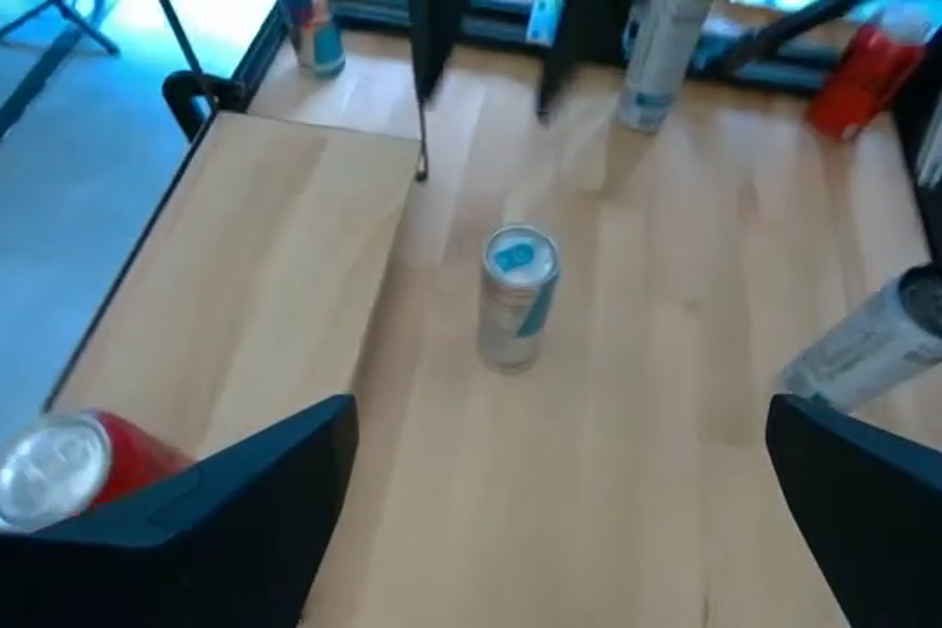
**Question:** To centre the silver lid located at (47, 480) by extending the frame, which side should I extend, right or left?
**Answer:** left

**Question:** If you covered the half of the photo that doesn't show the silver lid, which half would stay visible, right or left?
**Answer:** left

